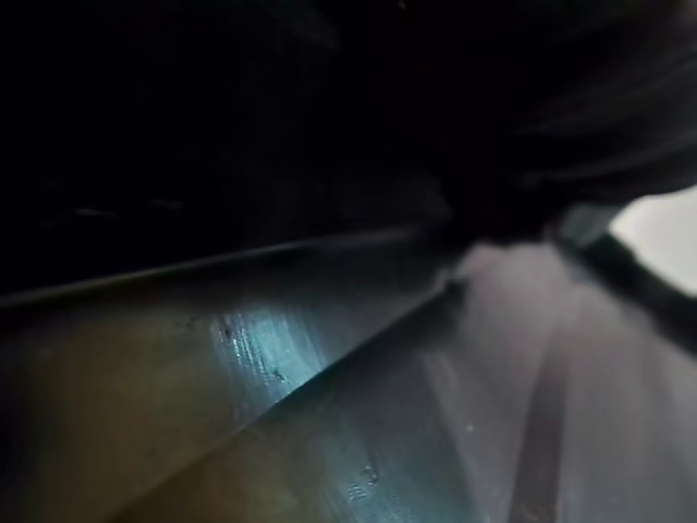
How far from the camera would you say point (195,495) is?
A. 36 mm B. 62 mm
B
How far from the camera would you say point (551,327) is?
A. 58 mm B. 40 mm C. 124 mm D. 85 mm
C
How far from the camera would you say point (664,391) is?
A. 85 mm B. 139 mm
B
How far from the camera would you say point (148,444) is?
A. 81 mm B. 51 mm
B
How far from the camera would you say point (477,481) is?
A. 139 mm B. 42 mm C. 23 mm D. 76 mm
D
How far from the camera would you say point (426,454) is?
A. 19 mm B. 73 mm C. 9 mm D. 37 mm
B
